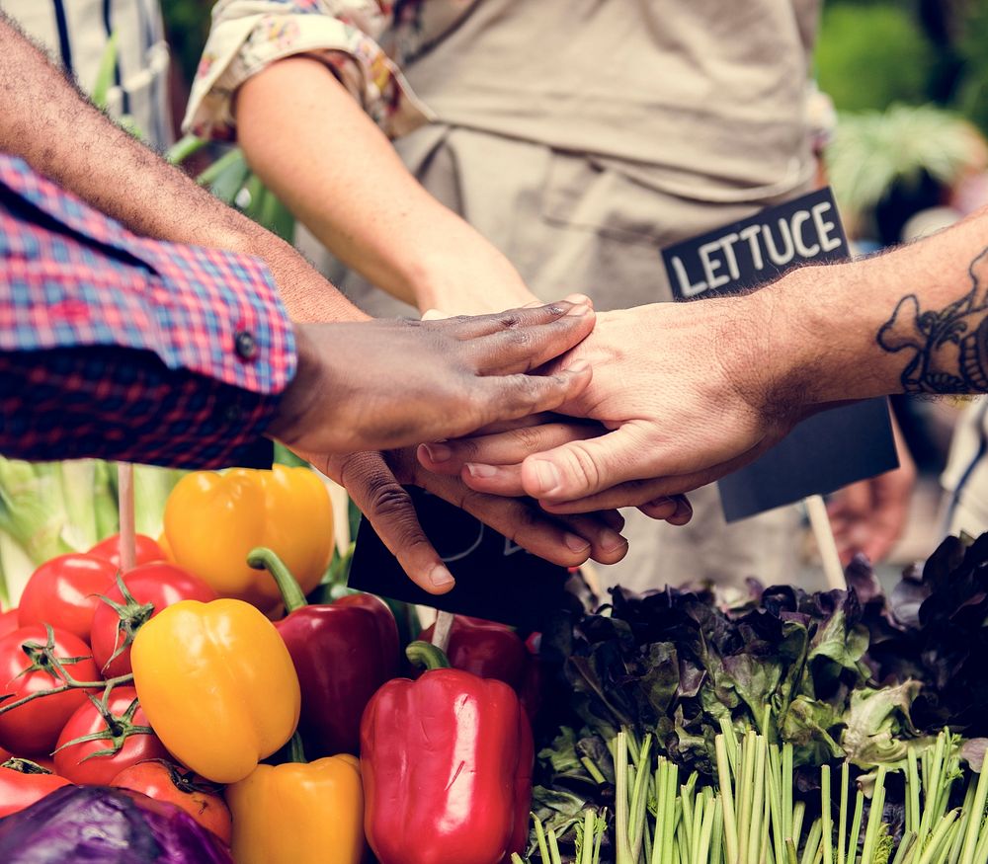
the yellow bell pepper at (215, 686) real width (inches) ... 3
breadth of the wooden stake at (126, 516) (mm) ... 7
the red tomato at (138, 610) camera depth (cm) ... 86
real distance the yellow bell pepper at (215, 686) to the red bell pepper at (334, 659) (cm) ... 8
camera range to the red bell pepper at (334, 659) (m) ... 0.87
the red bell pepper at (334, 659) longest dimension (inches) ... 5
